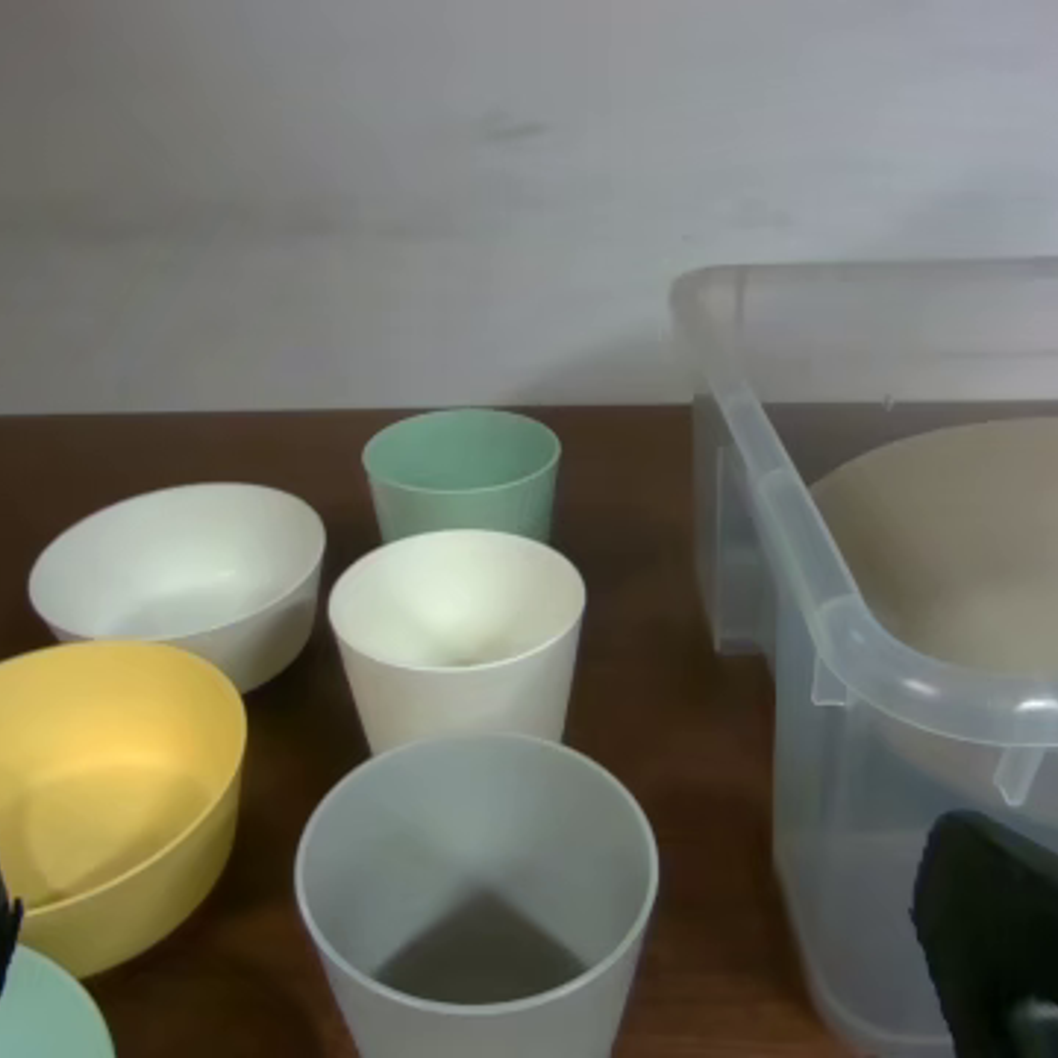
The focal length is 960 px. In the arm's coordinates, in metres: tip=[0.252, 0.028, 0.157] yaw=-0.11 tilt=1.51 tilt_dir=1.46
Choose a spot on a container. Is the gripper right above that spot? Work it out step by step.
Container: at (853, 357)
Spot straight below the gripper: below the picture
Error right in the picture ≈ 0.156 m
Error up in the picture ≈ 0.317 m
Picture right, in the arm's axes = (cos(yaw), sin(yaw)) = (cos(-0.11), sin(-0.11)) = (0.994, -0.110)
Picture up, in the arm's axes = (-sin(yaw), cos(yaw)) = (0.110, 0.994)
Move = error right × picture right + error up × picture up = 0.156 × (0.994, -0.110) + 0.317 × (0.110, 0.994) = (0.190, 0.298) m
Target = tip + move = (0.252, 0.028) + (0.190, 0.298) = (0.442, 0.326) m
Distance to move = √(0.190² + 0.298²) = 0.353 m
Lined up (within 0.02 m)? 0.353 ≥ 0.02, so no
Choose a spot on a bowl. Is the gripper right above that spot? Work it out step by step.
Bowl: at (74, 747)
Spot straight below the gripper: below the picture
Error right in the picture ≈ -0.151 m
Error up in the picture ≈ 0.192 m
Picture right, in the arm's axes = (cos(yaw), sin(yaw)) = (cos(-0.11), sin(-0.11)) = (0.994, -0.110)
Picture up, in the arm's axes = (-sin(yaw), cos(yaw)) = (0.110, 0.994)
Move = error right × picture right + error up × picture up = -0.151 × (0.994, -0.110) + 0.192 × (0.110, 0.994) = (-0.129, 0.207) m
Target = tip + move = (0.252, 0.028) + (-0.129, 0.207) = (0.123, 0.235) m
Distance to move = √((-0.129)² + 0.207²) = 0.244 m
Lined up (within 0.02 m)? 0.244 ≥ 0.02, so no
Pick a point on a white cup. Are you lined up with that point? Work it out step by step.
White cup: at (454, 606)
Spot straight below the gripper: below the picture
Error right in the picture ≈ -0.012 m
Error up in the picture ≈ 0.208 m
Picture right, in the arm's axes = (cos(yaw), sin(yaw)) = (cos(-0.11), sin(-0.11)) = (0.994, -0.110)
Picture up, in the arm's axes = (-sin(yaw), cos(yaw)) = (0.110, 0.994)
Move = error right × picture right + error up × picture up = -0.012 × (0.994, -0.110) + 0.208 × (0.110, 0.994) = (0.011, 0.208) m
Target = tip + move = (0.252, 0.028) + (0.011, 0.208) = (0.263, 0.236) m
Distance to move = √(0.011² + 0.208²) = 0.208 m
Lined up (within 0.02 m)? 0.208 ≥ 0.02, so no
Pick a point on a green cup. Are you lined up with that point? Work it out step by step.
Green cup: at (459, 465)
Spot straight below the gripper: below the picture
Error right in the picture ≈ -0.011 m
Error up in the picture ≈ 0.304 m
Picture right, in the arm's axes = (cos(yaw), sin(yaw)) = (cos(-0.11), sin(-0.11)) = (0.994, -0.110)
Picture up, in the arm's axes = (-sin(yaw), cos(yaw)) = (0.110, 0.994)
Move = error right × picture right + error up × picture up = -0.011 × (0.994, -0.110) + 0.304 × (0.110, 0.994) = (0.023, 0.303) m
Target = tip + move = (0.252, 0.028) + (0.023, 0.303) = (0.275, 0.331) m
Distance to move = √(0.023² + 0.303²) = 0.304 m
Lined up (within 0.02 m)? 0.304 ≥ 0.02, so no
